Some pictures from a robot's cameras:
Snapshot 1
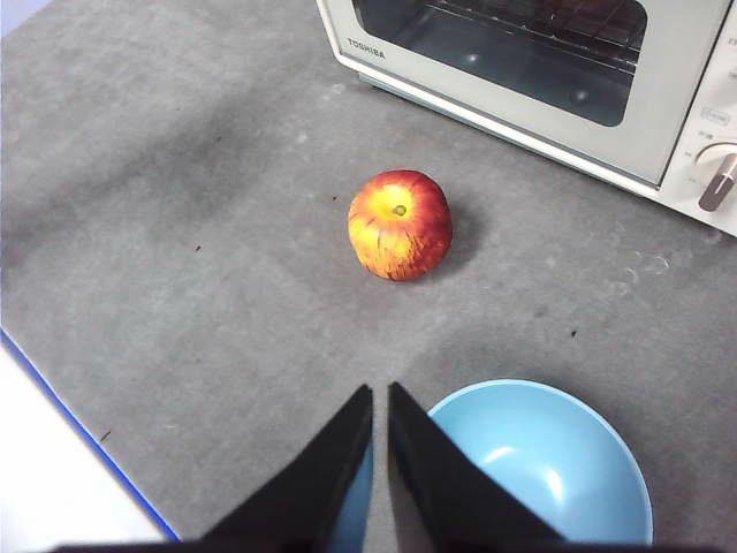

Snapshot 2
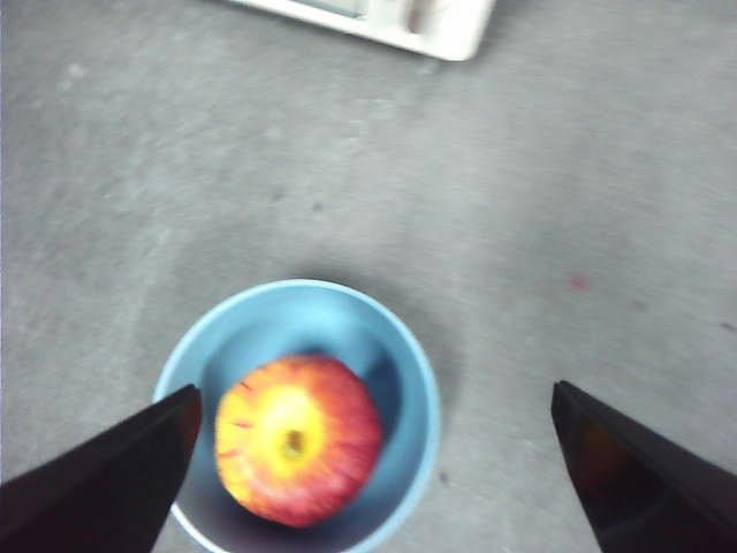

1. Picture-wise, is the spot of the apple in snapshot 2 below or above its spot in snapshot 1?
Below
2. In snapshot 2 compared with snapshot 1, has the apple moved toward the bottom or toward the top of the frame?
Toward the bottom
